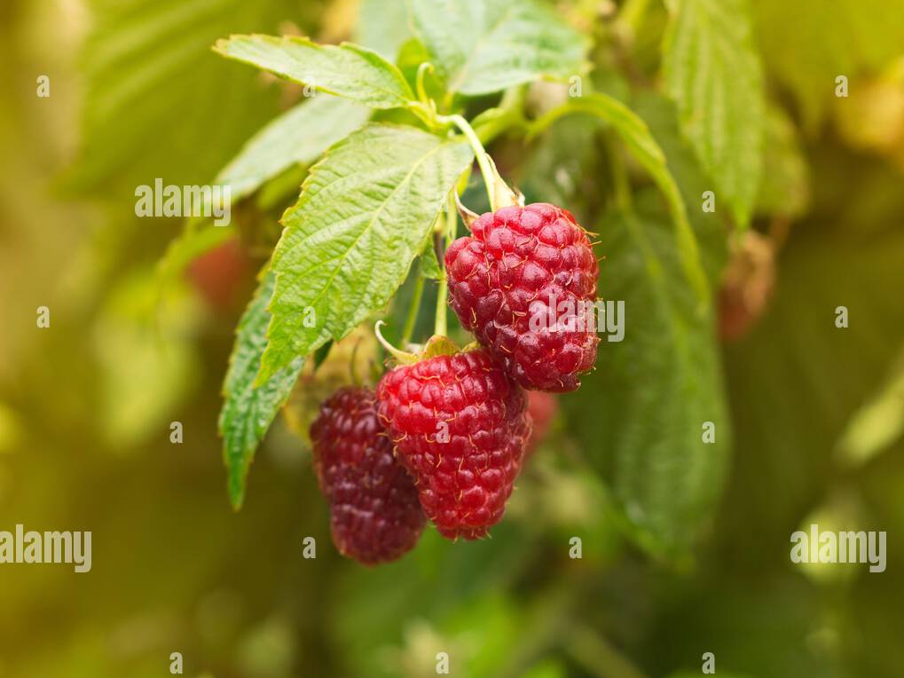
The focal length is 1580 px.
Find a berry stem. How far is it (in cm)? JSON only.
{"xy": [446, 241], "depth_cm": 21.0}
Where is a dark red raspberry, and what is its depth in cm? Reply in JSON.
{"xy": [458, 435], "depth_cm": 19.7}
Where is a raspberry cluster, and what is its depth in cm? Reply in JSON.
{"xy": [462, 390], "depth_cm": 20.0}
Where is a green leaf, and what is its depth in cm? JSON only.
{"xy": [656, 396], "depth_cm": 26.5}
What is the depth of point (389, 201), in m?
0.196
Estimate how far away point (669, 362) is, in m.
0.262
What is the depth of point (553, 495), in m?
0.390
